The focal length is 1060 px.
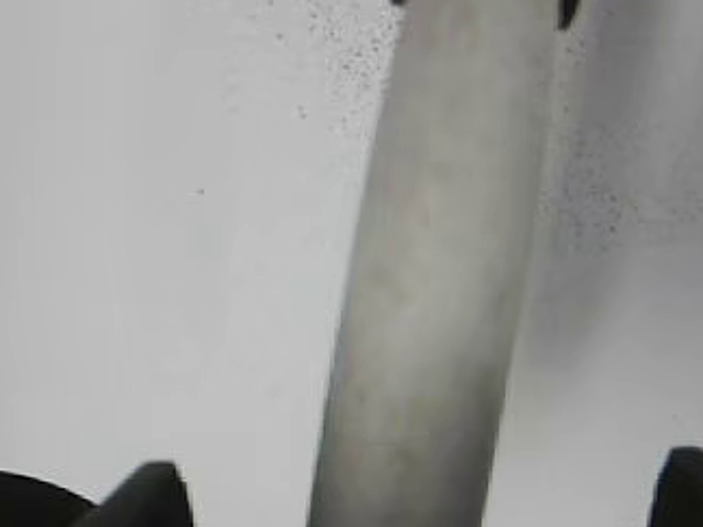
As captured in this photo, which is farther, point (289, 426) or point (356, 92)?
point (289, 426)

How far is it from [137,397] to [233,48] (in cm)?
9.6

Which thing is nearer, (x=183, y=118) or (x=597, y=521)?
(x=183, y=118)

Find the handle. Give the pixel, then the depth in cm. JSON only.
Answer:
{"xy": [417, 274], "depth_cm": 9.7}

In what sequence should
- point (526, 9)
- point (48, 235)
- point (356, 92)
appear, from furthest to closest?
point (48, 235)
point (356, 92)
point (526, 9)

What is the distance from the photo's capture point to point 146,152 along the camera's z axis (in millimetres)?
250

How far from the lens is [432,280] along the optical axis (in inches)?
3.82

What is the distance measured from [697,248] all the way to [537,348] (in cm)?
4.6

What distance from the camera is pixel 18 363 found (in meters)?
0.278

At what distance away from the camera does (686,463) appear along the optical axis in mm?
111

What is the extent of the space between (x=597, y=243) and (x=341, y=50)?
0.074 metres

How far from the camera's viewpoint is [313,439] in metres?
0.281

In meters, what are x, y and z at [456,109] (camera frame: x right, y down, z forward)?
(0.009, -0.013, 0.093)

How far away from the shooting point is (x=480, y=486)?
0.360 feet

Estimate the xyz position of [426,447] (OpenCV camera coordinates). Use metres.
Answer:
(0.007, 0.018, 0.103)

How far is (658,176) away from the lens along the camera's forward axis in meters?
0.241

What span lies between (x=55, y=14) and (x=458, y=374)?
16.9 centimetres

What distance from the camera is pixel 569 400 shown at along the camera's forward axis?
0.268 m
